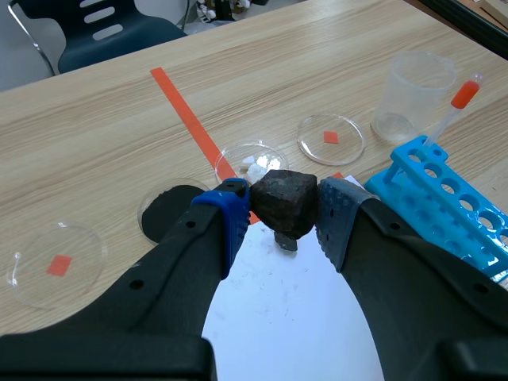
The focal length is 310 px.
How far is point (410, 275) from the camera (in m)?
0.09
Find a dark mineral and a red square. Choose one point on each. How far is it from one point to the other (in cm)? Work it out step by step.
Dark mineral: at (285, 199), depth: about 13.3 cm
Red square: at (55, 263), depth: about 32.1 cm
Gap in the image plane: about 23.1 cm
Depth gap = 32.1 - 13.3 = 18.8 cm
Total distance = sqrt(gap in the image plane^2 + depth gap^2) = sqrt(23.1^2 + 18.8^2) = 29.8 cm
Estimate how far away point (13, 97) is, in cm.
46.0
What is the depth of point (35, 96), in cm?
46.3
